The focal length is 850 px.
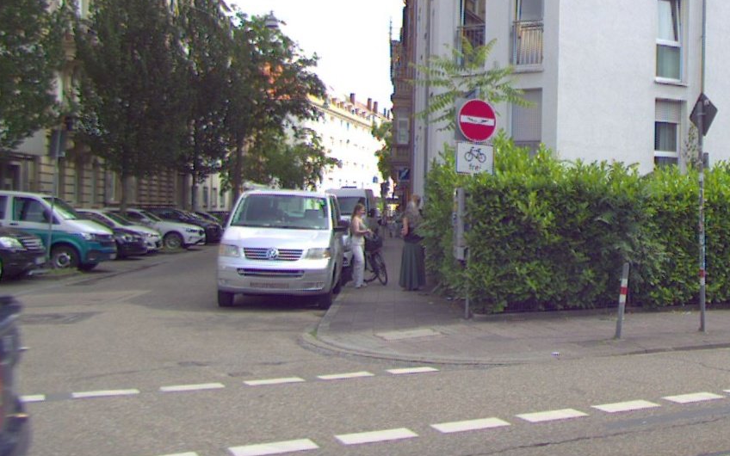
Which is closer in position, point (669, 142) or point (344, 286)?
point (344, 286)

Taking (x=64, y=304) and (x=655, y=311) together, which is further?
(x=655, y=311)

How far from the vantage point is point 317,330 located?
10.8 meters

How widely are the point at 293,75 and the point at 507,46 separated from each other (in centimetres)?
3724

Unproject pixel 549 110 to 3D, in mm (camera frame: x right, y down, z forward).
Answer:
(4174, -2558, 18775)

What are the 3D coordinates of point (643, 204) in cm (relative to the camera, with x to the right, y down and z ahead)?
(420, -34, 1234)

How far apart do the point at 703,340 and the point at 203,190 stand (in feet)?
197

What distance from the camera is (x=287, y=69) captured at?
56336mm

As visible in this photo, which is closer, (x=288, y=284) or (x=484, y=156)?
(x=484, y=156)

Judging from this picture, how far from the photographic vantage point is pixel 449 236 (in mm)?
12989

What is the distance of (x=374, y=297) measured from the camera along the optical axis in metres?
14.0

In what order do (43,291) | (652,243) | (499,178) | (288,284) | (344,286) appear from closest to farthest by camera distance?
(43,291) → (499,178) → (652,243) → (288,284) → (344,286)

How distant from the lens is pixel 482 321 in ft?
35.9

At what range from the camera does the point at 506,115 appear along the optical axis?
1965 cm

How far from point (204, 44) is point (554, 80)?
28203 millimetres

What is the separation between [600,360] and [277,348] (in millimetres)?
3488

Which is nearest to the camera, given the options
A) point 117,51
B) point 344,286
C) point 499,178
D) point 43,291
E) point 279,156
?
point 43,291

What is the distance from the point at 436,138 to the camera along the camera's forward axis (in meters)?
20.6

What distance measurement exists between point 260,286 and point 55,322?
10.7 meters

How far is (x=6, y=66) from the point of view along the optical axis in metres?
21.7

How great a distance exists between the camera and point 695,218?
509 inches

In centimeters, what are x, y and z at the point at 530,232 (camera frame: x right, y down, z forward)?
(236, 7, 1189)

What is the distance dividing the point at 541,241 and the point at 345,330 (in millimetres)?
3215
